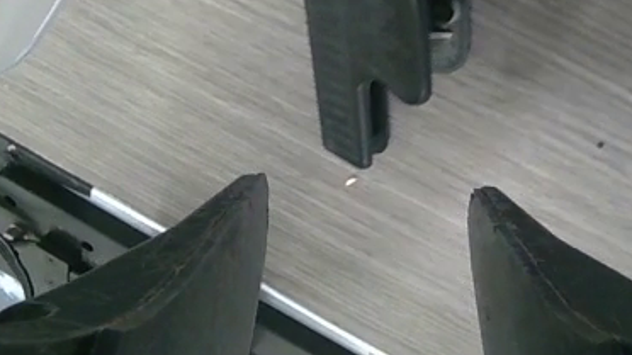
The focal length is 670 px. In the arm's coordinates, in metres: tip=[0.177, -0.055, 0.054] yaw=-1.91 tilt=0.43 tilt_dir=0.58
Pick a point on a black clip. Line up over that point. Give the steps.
Black clip: pixel (350, 29)
Spot straight below the gripper: (425, 86)
Gap right in the picture ≈ -0.017 m
Gap up in the picture ≈ 0.022 m
Picture right, in the arm's axes = (cos(yaw), sin(yaw)) = (cos(-1.91), sin(-1.91)) = (-0.333, -0.943)
Picture up, in the arm's axes = (-sin(yaw), cos(yaw)) = (0.943, -0.333)
Move = gap right × picture right + gap up × picture up = -0.017 × (-0.333, -0.943) + 0.022 × (0.943, -0.333) = (0.026, 0.009) m
New position = tip + move = (0.177, -0.055) + (0.026, 0.009) = (0.203, -0.046) m
Length of the move = √(0.026² + 0.009²) = 0.028 m
Lined up to begin with (within 0.02 m)? 0.028 ≥ 0.02, so no
